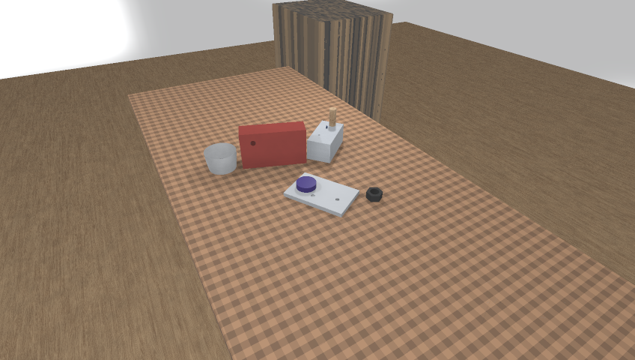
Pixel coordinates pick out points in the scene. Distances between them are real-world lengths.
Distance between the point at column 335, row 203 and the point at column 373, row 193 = 9.7 centimetres
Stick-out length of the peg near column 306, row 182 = 1.3 centimetres
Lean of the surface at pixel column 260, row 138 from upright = 0°
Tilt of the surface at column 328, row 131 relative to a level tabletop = 0°
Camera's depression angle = 36°
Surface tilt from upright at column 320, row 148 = 0°
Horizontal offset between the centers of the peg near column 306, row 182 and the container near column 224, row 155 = 23.0 centimetres
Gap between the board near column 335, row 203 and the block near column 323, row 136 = 7.3 centimetres
